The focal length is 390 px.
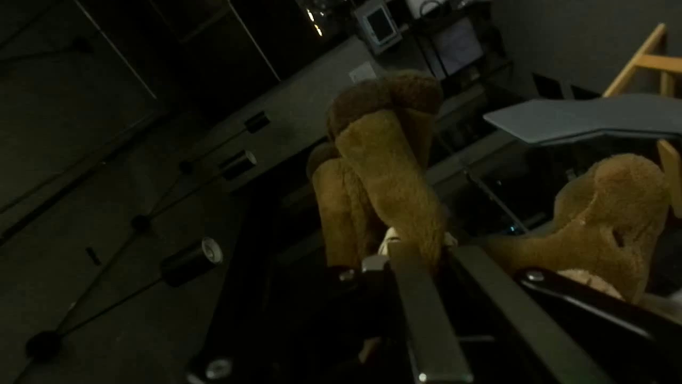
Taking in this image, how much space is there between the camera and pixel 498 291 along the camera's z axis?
105 mm

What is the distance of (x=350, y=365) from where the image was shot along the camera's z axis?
11.4 cm

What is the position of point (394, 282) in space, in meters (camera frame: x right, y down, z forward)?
(0.015, 0.026, 0.115)

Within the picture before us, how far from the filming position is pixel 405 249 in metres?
0.14

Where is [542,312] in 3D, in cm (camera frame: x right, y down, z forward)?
(4.9, 2.9, 9.6)

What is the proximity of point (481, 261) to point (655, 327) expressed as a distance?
4.5 centimetres

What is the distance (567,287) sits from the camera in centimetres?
11.5

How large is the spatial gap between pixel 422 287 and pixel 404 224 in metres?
0.04

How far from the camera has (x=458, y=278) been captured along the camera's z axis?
126mm

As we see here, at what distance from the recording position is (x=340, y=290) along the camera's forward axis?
0.11 m

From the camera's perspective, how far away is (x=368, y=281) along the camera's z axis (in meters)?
0.12

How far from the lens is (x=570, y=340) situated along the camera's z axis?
8.3cm

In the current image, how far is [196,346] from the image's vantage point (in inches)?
112.47

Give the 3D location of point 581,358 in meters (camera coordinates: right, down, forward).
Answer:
(0.046, 0.032, 0.075)
